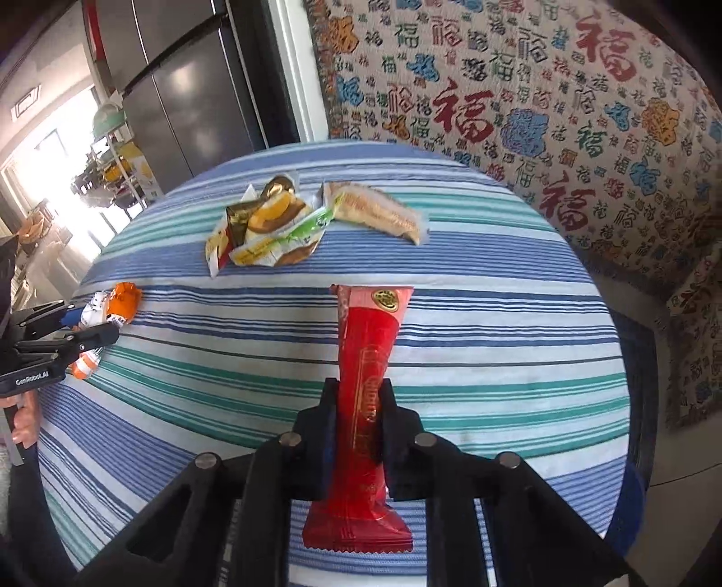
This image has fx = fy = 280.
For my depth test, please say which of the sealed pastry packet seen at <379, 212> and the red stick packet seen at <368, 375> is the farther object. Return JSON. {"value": "sealed pastry packet"}
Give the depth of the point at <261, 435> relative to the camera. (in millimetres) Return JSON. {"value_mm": 149}
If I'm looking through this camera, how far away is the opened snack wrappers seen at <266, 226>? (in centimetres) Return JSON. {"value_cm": 19.7}
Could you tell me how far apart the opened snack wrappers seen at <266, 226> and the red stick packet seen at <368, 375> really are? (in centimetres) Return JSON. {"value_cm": 14.6}
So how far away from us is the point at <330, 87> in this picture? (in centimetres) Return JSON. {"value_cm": 44.1}
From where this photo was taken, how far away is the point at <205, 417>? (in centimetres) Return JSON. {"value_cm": 15.6}
